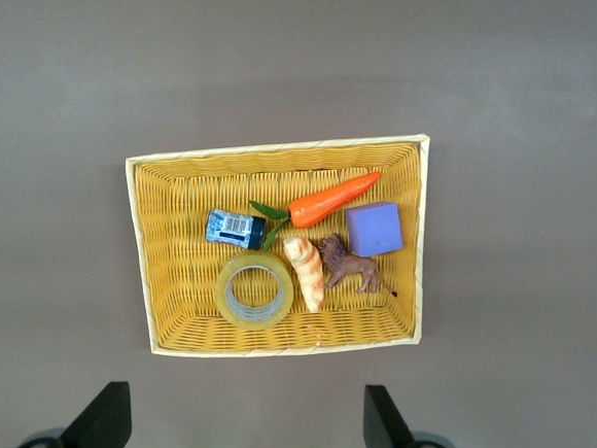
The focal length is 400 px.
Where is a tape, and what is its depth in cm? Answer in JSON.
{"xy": [244, 316], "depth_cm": 57.4}
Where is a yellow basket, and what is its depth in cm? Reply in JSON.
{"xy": [175, 187], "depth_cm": 57.0}
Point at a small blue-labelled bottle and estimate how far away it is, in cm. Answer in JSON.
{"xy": [244, 231], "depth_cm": 54.2}
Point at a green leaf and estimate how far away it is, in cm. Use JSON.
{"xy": [273, 213], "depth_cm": 56.0}
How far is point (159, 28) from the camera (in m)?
0.531
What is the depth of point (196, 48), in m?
0.537
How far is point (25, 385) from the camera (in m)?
0.639
